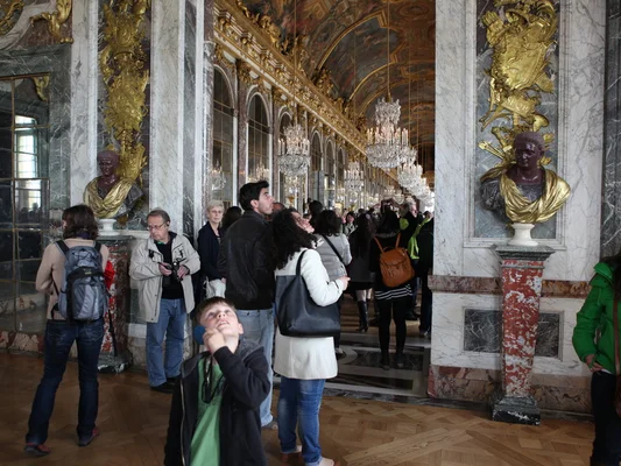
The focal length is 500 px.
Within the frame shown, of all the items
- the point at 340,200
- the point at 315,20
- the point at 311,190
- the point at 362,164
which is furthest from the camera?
the point at 362,164

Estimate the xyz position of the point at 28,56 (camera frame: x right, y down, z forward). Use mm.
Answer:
(-3301, -2066, 5861)

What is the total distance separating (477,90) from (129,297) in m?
4.19

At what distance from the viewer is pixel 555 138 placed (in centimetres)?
442

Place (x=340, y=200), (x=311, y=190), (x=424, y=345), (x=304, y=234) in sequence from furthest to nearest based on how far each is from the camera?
(x=340, y=200) > (x=311, y=190) > (x=424, y=345) > (x=304, y=234)

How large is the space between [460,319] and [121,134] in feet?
13.3

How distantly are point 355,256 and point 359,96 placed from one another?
15.2 metres

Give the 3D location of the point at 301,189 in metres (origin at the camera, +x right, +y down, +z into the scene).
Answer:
(-0.27, -1.23, 14.26)

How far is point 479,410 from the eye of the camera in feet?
14.2

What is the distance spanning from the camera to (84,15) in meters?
5.64

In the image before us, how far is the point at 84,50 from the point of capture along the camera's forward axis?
5657 mm

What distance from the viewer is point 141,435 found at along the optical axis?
3.77 metres

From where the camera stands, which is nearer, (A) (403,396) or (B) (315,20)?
(A) (403,396)

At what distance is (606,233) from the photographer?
14.1ft

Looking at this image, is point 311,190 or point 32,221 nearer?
point 32,221

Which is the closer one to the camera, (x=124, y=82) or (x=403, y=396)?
(x=403, y=396)

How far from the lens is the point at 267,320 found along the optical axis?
3.68m

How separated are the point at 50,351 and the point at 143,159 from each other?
2.68 metres

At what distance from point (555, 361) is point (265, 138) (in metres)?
8.63

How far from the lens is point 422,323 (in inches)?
283

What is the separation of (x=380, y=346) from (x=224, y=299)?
4406 millimetres

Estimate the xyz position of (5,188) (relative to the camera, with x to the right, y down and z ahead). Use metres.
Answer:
(-3.80, -0.56, 6.22)

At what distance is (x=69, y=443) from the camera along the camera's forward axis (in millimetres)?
3613
